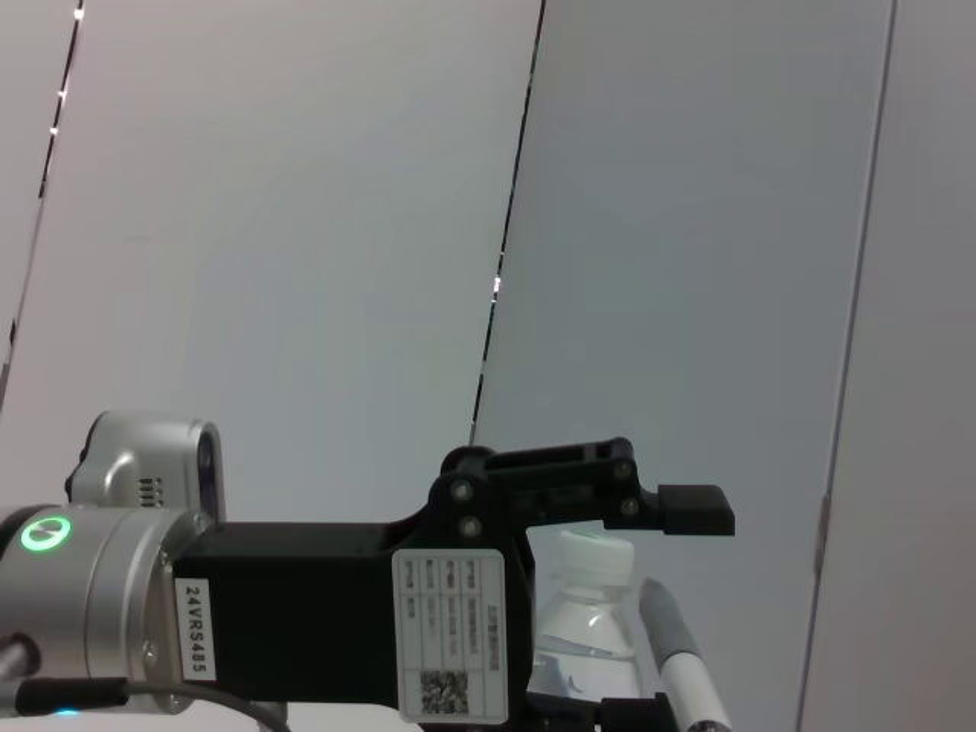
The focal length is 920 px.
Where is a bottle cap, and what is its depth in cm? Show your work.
Pixel: (598, 560)
Edges: (561, 558), (633, 558)
Span in pixels = 633 − 561 = 72 px
Physical span ≈ 2.8 cm
Depth = focal length × physical span / span in pixels = 920 × 2.8 / 72 = 35.8 cm
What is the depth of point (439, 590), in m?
0.21
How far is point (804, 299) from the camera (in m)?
0.59
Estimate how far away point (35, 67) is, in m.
0.67
